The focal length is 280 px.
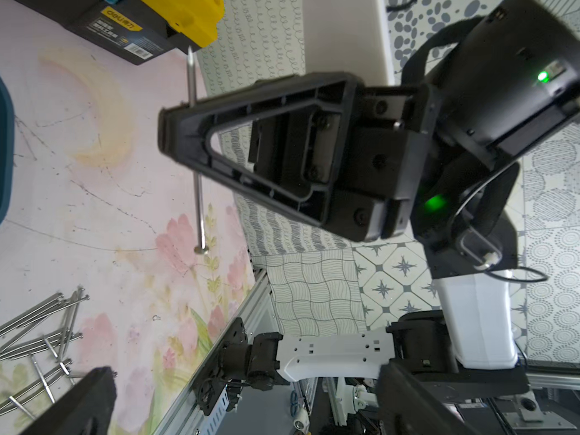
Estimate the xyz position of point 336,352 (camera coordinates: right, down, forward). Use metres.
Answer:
(0.067, 0.196, 0.447)

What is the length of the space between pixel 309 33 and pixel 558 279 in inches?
30.83

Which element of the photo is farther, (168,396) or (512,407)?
(512,407)

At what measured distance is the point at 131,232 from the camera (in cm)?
39.4

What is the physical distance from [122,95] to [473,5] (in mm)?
640

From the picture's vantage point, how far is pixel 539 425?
71.0 cm

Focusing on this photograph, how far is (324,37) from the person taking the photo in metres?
0.150

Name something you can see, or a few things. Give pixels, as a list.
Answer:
- single nail (198,183)

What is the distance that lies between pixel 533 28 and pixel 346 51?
0.087 m

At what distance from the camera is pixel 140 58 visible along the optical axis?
1.393ft

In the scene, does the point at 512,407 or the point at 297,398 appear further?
the point at 297,398

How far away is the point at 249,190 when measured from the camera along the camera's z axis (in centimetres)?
11.7

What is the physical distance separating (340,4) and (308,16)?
0.018 m

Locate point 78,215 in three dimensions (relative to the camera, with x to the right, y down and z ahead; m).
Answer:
(-0.270, -0.003, 0.319)

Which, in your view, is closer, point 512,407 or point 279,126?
point 279,126

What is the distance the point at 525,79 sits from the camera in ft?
0.534

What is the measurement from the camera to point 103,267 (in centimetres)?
34.3

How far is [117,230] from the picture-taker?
372 mm
